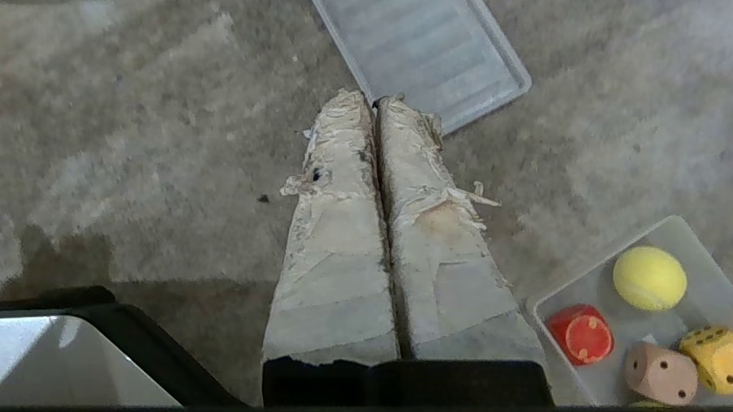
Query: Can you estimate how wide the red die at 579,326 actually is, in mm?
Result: 54 mm
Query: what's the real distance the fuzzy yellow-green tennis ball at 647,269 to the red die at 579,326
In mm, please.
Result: 92 mm
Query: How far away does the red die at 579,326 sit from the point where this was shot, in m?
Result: 0.528 m
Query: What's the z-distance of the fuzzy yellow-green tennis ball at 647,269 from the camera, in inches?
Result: 20.8 in
